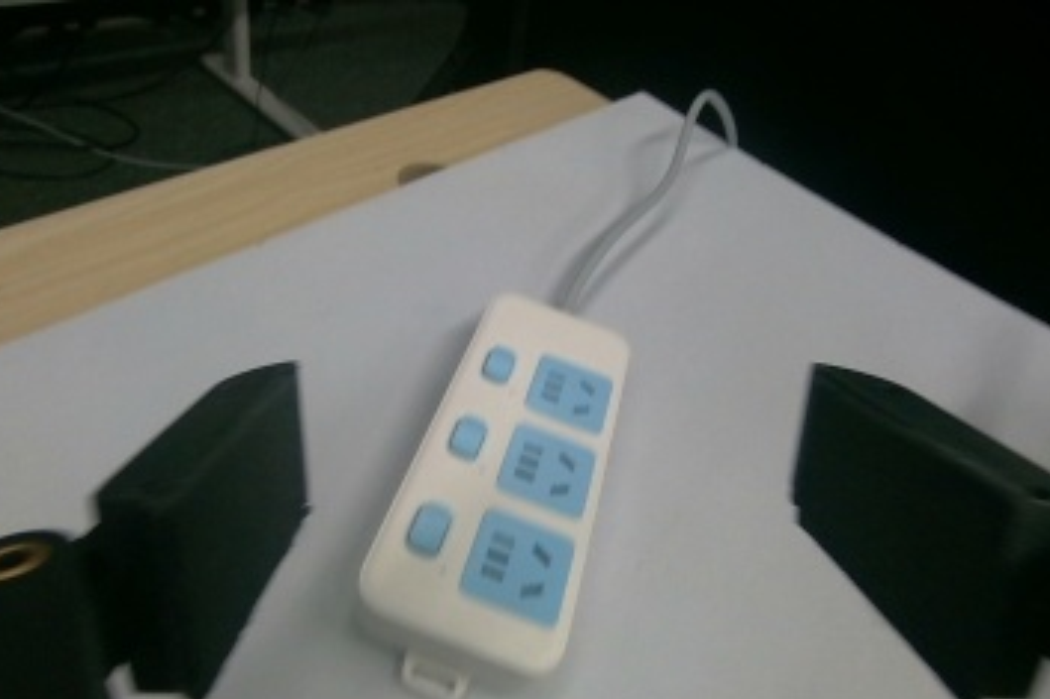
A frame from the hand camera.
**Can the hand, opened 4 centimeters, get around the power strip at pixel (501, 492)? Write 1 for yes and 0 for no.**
0

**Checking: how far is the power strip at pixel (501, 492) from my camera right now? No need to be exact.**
9 inches

